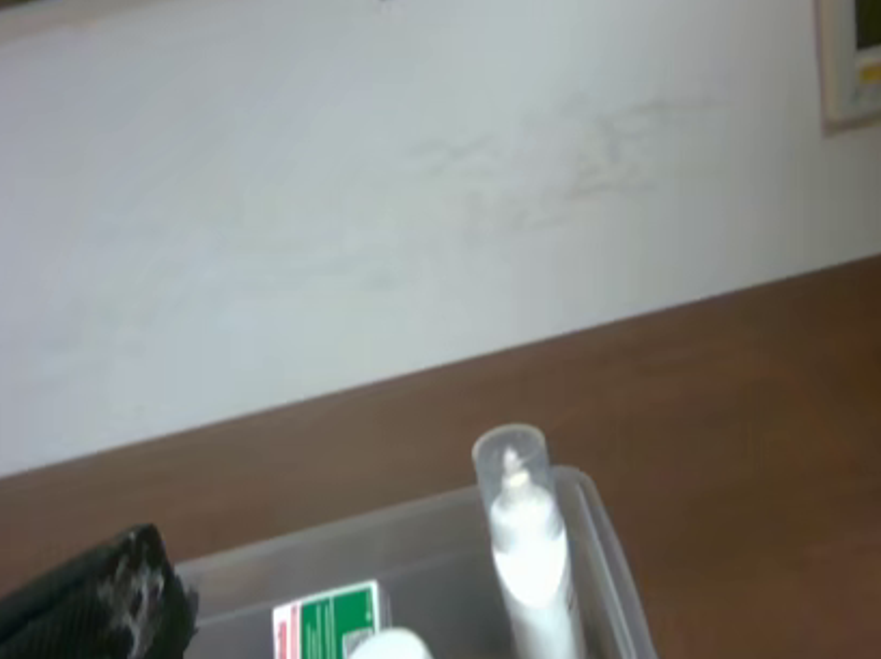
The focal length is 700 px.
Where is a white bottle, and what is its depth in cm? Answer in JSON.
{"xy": [507, 451], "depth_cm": 28.3}
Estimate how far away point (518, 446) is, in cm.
28.5
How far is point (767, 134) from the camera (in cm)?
61.1
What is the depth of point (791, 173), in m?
0.63
